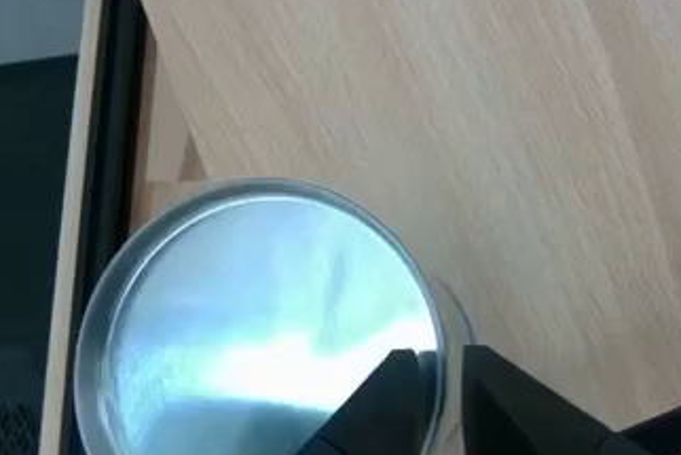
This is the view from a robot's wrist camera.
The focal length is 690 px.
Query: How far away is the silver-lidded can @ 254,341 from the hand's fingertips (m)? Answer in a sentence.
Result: Measured at the fingertips, my distance to the silver-lidded can @ 254,341 is 0.037 meters.
